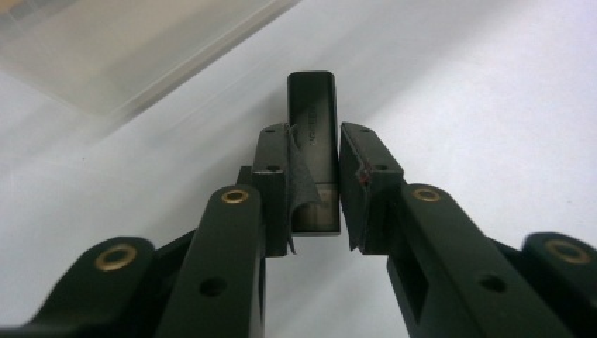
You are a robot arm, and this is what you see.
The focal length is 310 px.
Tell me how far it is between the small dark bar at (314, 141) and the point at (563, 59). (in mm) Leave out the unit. 142
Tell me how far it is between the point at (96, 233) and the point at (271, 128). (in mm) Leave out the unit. 85
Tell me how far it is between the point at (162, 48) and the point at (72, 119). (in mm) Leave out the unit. 51
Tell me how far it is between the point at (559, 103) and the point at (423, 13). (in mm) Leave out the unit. 79
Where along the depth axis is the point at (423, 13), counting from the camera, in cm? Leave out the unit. 15.3
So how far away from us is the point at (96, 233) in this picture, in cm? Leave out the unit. 12.4
